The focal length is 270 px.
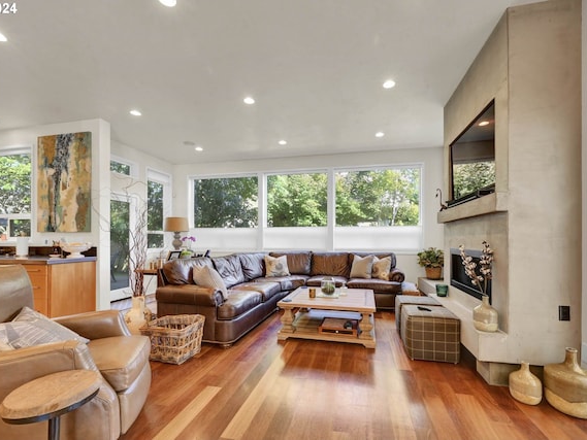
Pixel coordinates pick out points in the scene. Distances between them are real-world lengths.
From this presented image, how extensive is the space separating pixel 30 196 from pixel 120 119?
2.01 metres

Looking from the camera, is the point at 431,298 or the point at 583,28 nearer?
the point at 583,28

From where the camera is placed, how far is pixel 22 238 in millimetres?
3883

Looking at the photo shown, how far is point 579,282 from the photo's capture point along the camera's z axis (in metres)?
1.90

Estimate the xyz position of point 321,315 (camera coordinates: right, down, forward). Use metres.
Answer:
(0.38, 1.27, 3.64)

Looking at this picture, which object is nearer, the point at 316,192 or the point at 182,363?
the point at 182,363

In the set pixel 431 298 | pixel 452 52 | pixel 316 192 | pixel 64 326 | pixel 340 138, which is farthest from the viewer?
pixel 316 192

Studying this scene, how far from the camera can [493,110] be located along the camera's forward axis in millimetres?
2238

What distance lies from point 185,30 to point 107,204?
2949mm

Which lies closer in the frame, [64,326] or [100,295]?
[64,326]

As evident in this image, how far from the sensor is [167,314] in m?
3.12

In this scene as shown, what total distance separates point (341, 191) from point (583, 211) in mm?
3946

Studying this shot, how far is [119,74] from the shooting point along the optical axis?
9.22ft

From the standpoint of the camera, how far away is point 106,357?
1609 mm

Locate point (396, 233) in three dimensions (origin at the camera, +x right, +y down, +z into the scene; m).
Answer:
(2.02, 0.26, 5.30)

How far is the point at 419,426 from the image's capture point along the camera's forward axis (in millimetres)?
1651

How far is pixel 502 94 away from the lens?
208 centimetres

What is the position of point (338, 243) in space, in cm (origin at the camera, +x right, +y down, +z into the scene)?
(95, 49, 563)

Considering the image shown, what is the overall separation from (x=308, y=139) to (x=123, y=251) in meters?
3.93

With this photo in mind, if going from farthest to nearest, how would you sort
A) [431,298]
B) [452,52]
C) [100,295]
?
[100,295], [431,298], [452,52]

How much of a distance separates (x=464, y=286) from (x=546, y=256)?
0.96 m

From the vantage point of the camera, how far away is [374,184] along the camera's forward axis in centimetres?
544

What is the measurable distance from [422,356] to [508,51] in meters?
2.63
